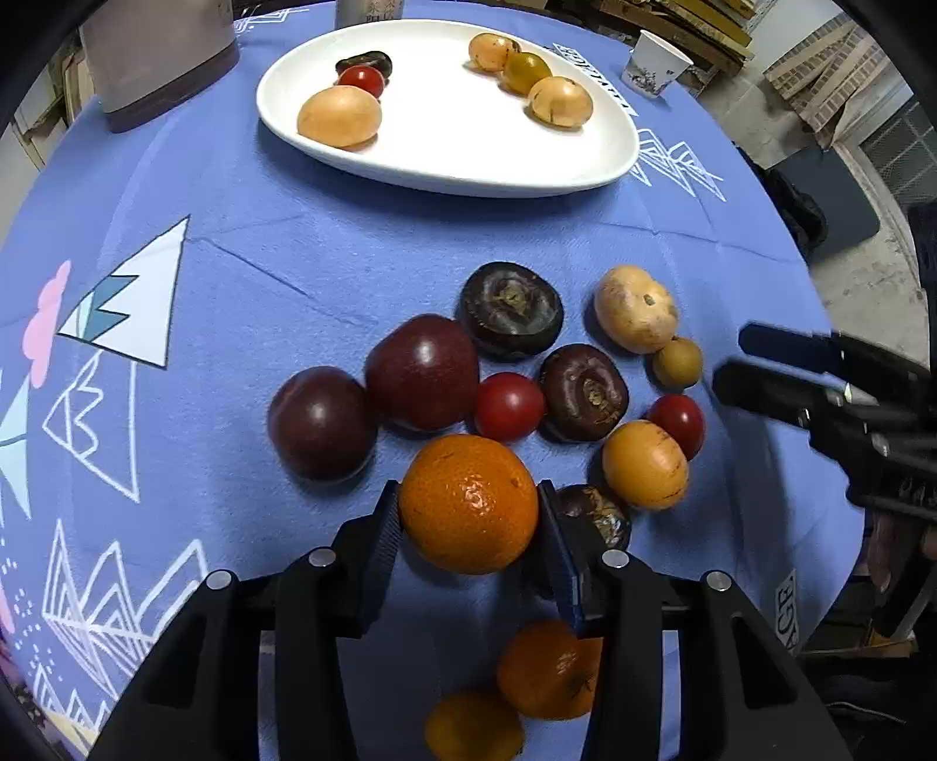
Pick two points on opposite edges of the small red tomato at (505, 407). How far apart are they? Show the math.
True span ≈ 2.6 cm
Edges: (476, 403), (544, 413)
Span in the image = √((544 − 476)² + (413 − 403)²) = 69 px
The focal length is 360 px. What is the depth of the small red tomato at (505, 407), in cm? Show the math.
Distance from the camera = focal length × true span / span in the image = 360 × 2.6 / 69 = 13.6 cm
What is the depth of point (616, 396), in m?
0.14
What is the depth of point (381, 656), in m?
0.11
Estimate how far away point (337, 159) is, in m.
0.12
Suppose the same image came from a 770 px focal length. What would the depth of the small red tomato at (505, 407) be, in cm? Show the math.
Distance from the camera = focal length × true span / span in the image = 770 × 2.6 / 69 = 29.0 cm
